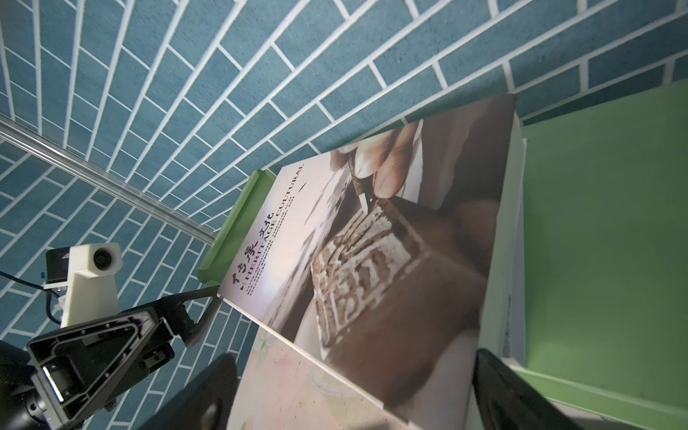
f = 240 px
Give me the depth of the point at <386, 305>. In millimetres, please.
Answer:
121 mm
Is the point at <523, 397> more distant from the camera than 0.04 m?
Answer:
yes
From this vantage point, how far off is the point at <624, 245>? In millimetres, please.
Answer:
146 mm
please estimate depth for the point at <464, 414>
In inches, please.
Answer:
3.3 in
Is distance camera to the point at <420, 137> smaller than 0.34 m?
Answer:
yes
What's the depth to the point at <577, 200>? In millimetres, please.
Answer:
173 mm
